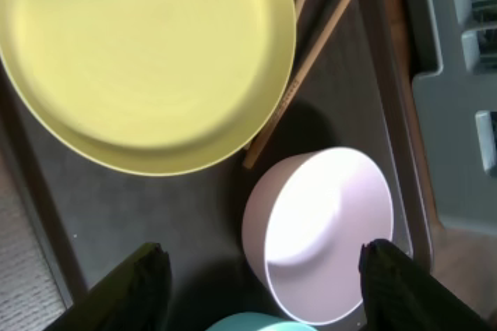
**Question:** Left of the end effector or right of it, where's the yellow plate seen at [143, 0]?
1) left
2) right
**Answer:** 1)

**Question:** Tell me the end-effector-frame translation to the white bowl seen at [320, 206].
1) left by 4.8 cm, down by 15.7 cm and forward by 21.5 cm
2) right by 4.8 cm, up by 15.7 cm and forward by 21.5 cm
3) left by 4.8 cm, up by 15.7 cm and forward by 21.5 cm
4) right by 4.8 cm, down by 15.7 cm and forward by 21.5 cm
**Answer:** 4)

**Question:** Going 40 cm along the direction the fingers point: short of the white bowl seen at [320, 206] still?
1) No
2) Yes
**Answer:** 1)

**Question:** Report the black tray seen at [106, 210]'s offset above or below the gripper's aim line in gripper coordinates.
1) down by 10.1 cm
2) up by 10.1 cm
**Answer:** 1)

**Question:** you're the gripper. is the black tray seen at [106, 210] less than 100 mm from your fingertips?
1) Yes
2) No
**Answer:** 2)

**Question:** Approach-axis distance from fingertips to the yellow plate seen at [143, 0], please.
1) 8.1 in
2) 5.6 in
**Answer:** 1)

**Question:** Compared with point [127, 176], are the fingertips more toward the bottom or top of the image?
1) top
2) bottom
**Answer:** 2)

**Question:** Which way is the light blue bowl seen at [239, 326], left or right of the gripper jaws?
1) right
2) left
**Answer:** 2)

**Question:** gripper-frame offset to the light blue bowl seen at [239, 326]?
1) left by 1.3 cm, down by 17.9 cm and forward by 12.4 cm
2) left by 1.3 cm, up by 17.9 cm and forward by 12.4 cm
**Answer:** 1)

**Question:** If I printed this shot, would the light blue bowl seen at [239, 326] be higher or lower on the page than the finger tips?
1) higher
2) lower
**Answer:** 2)

